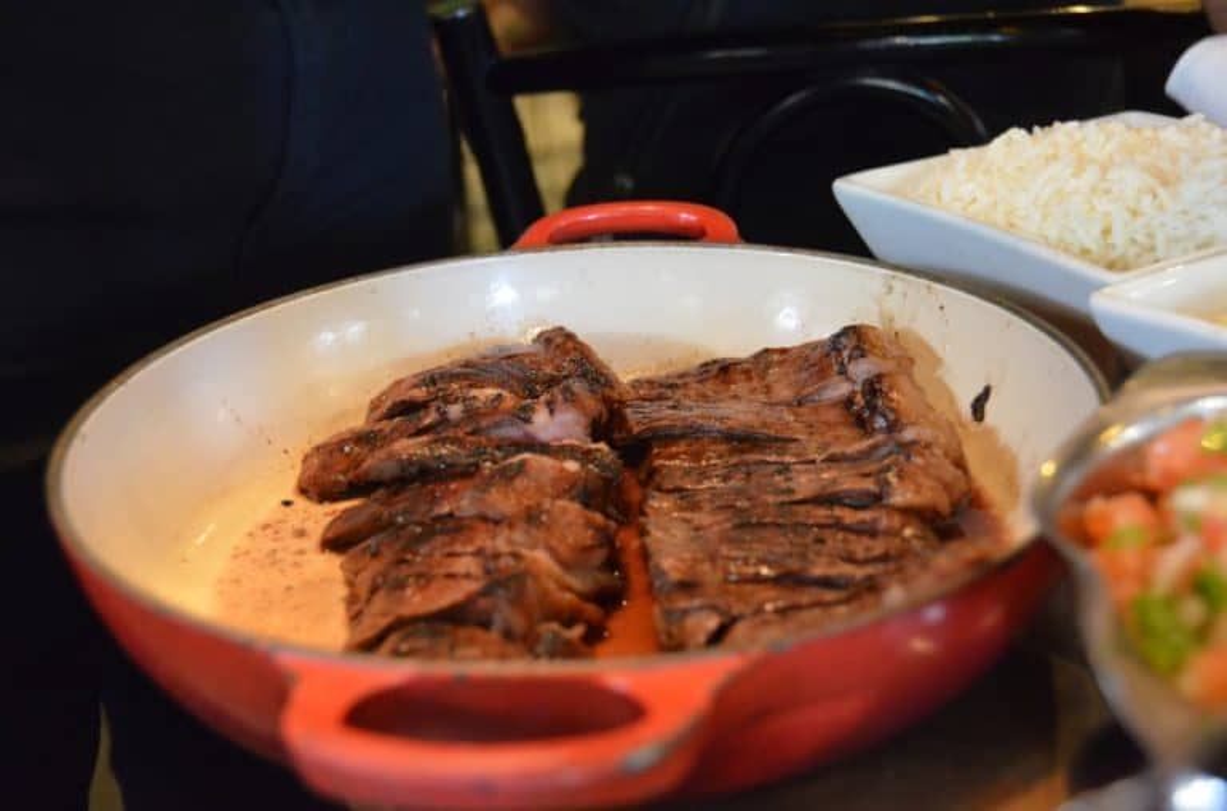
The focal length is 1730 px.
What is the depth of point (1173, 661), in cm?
36.8
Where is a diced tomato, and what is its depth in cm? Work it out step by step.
Position in the image: (1120, 518)
Edges: (1082, 518), (1160, 519)
Size in the image = √((1160 − 1082)² + (519 − 518)²) = 78 px
True size ≈ 1.8 cm
Depth = focal length × true size / size in the image = 1730 × 1.8 / 78 = 39.9 cm
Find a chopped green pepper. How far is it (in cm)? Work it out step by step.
Position in the image: (1160, 632)
Edges: (1144, 594), (1176, 671)
Size in the image = √((1176 − 1144)² + (671 − 594)²) = 83 px
True size ≈ 1.8 cm
Depth = focal length × true size / size in the image = 1730 × 1.8 / 83 = 37.5 cm
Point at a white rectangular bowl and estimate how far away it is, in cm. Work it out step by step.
Position in the image: (972, 240)
Edges: (841, 205), (1157, 265)
Size in the image = √((1157 − 841)² + (265 − 205)²) = 322 px
True size ≈ 10.5 cm
Depth = focal length × true size / size in the image = 1730 × 10.5 / 322 = 56.4 cm
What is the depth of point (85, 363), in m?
0.665
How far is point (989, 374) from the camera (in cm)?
54.7
